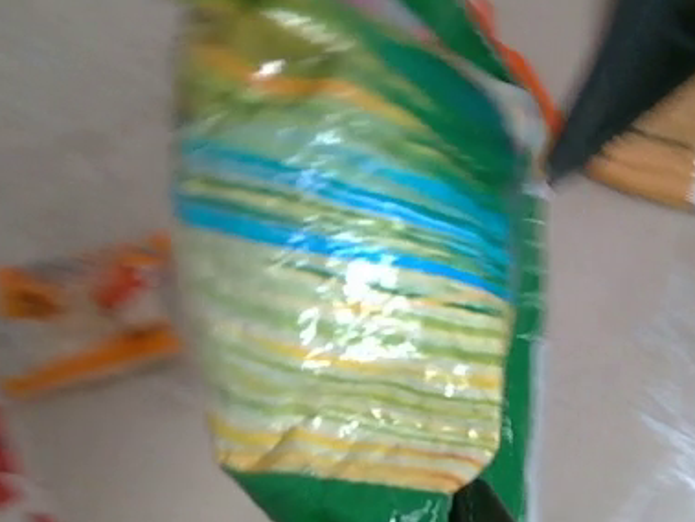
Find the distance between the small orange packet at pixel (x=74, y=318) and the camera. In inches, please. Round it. 16 in, roughly.
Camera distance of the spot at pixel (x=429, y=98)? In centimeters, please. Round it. That's 8 cm.
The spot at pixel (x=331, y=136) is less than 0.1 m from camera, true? yes
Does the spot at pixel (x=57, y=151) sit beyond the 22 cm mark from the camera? yes
